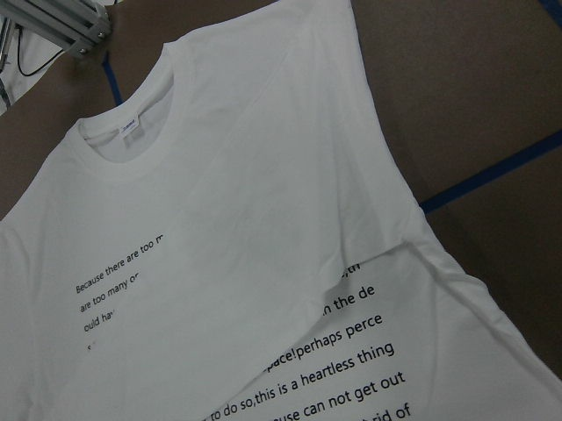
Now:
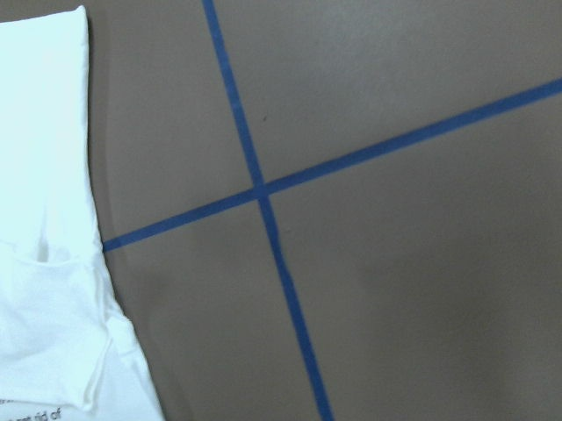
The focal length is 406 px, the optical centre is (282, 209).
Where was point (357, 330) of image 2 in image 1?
out of view
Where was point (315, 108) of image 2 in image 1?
out of view
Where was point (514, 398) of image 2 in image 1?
out of view
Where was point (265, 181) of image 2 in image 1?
out of view
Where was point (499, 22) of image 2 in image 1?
out of view
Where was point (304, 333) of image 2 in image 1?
out of view
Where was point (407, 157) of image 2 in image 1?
out of view
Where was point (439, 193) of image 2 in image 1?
out of view
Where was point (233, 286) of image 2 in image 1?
out of view
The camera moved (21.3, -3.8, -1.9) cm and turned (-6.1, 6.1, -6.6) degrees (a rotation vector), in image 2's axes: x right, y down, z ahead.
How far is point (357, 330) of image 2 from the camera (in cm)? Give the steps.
Same point in image 1: out of view, so can't triangulate
Depth ≈ 28.9 cm
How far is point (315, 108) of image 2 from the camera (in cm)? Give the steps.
Same point in image 1: out of view, so can't triangulate
Depth ≈ 31.3 cm
